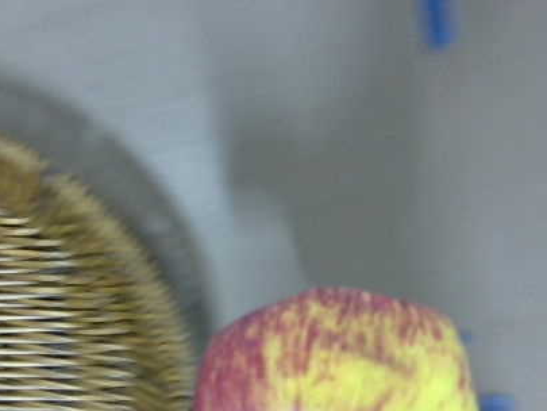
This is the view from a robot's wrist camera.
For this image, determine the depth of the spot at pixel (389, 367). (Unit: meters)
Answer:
0.115
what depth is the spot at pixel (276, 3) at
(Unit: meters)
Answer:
0.247
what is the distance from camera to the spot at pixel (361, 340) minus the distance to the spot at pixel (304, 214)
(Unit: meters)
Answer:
-0.142
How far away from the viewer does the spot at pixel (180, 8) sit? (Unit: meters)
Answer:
0.247
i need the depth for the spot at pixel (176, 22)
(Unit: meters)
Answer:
0.248
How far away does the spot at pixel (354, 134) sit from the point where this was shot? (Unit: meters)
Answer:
0.256
